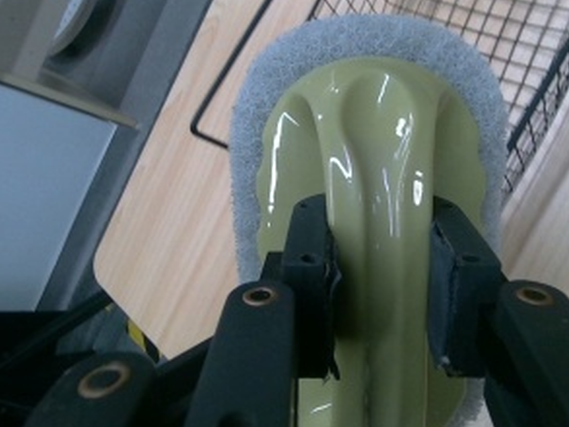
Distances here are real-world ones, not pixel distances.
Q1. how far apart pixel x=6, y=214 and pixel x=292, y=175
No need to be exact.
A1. 137 cm

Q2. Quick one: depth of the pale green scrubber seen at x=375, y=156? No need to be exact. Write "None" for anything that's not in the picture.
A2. 9 cm

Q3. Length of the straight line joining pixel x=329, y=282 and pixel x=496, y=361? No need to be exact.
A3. 3 cm

